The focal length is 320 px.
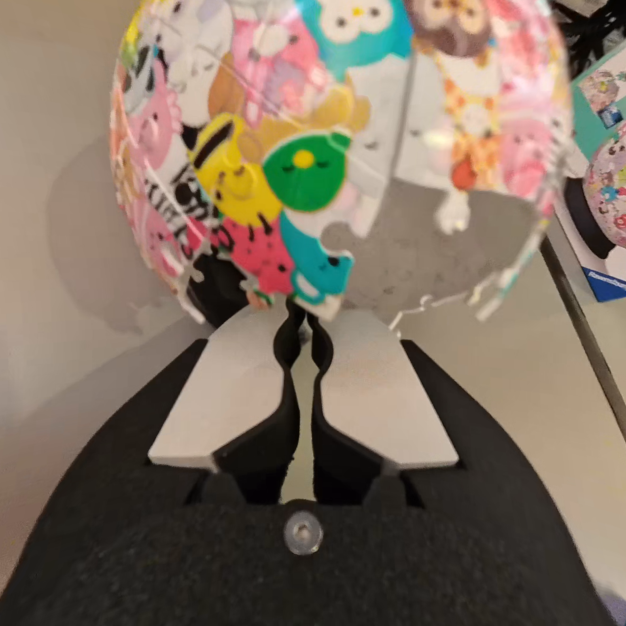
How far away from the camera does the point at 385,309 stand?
0.229 ft

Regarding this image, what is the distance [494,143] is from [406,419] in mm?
56

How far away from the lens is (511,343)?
0.241 m

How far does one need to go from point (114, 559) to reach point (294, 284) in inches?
1.96

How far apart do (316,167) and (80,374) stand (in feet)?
0.419

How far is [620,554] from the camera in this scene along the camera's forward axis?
23.5cm

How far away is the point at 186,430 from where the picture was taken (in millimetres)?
68

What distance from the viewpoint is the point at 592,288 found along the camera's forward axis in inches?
12.14

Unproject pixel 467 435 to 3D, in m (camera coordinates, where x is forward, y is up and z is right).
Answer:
(0.069, -0.026, 0.033)

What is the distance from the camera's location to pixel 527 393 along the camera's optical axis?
0.770 feet

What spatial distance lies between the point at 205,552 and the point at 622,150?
38.4 cm

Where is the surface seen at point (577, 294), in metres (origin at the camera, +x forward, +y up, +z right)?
(0.297, 0.018, 0.242)

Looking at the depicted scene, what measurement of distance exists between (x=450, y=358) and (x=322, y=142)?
0.194m

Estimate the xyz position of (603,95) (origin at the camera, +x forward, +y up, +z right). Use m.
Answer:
(0.263, 0.177, 0.236)

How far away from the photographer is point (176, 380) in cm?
7.9

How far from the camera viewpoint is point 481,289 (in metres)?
0.072

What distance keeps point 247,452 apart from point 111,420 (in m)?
0.031

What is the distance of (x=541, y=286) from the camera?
27.5 centimetres
